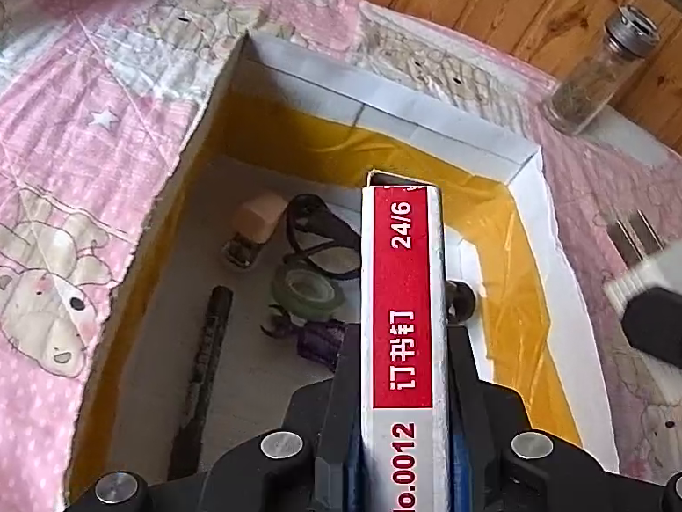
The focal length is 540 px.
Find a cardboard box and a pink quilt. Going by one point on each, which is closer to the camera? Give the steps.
Cardboard box: pixel (402, 217), depth ≈ 9.8 cm
Pink quilt: pixel (35, 74), depth ≈ 36.6 cm
Depths: 9.8 < 36.6
Answer: cardboard box
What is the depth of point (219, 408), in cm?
27.4
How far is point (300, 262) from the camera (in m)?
0.353
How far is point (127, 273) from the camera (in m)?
0.182
